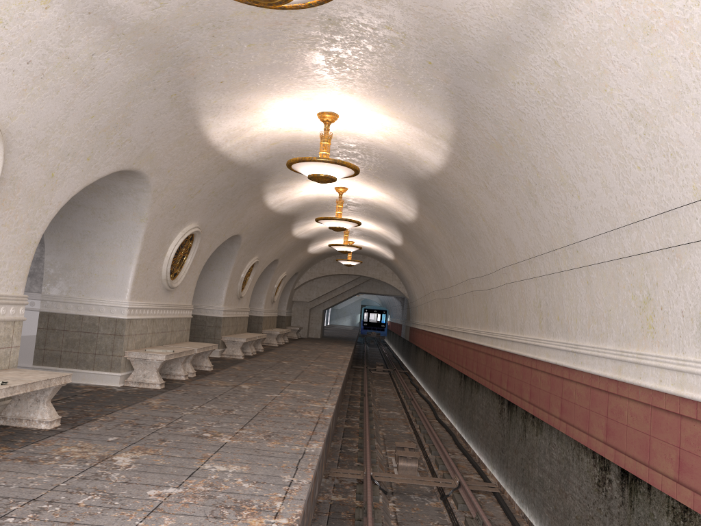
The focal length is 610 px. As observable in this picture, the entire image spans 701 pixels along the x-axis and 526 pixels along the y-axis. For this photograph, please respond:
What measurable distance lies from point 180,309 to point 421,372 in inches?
496

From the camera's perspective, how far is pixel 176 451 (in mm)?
5330

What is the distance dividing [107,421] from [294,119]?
460 centimetres

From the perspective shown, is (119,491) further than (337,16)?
No

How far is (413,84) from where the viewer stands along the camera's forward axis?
21.4ft

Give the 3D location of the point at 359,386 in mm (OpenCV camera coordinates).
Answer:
(303, 4048, 19887)

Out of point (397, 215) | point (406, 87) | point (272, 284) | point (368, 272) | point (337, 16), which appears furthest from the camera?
point (368, 272)

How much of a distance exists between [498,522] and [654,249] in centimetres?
443

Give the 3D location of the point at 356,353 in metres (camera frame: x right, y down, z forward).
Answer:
(0.35, 5.45, 36.78)

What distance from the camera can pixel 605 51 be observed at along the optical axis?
3.85 meters

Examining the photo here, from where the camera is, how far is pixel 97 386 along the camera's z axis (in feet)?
28.1

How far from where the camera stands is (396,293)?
29.7 metres

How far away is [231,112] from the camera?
7680mm

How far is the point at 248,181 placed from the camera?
1079cm

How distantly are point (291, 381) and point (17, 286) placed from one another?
5.86m

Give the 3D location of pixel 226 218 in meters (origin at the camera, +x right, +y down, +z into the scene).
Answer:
(-2.41, -0.87, 11.84)

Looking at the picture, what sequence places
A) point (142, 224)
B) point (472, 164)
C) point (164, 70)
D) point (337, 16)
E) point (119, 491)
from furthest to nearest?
point (142, 224)
point (472, 164)
point (164, 70)
point (337, 16)
point (119, 491)

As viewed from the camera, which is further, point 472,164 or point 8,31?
point 472,164

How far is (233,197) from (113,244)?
9.20 ft

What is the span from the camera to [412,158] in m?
9.23

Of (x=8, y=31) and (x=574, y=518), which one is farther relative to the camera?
(x=574, y=518)

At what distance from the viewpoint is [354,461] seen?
31.9 feet

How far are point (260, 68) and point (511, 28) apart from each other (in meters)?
3.12
